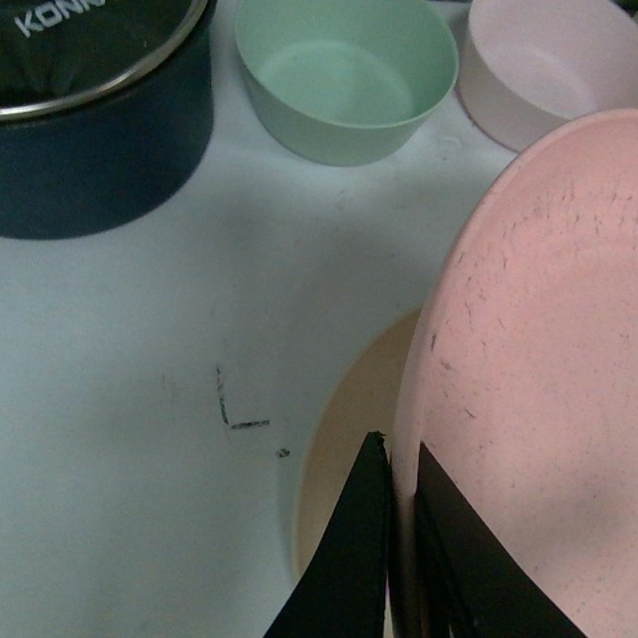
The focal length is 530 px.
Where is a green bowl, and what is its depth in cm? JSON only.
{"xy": [348, 73], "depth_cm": 32.1}
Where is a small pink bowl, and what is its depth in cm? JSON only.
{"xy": [553, 59], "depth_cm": 35.4}
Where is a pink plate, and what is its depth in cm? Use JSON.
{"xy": [600, 346], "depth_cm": 15.1}
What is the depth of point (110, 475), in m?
0.215
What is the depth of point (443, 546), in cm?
7.1
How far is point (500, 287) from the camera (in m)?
0.137
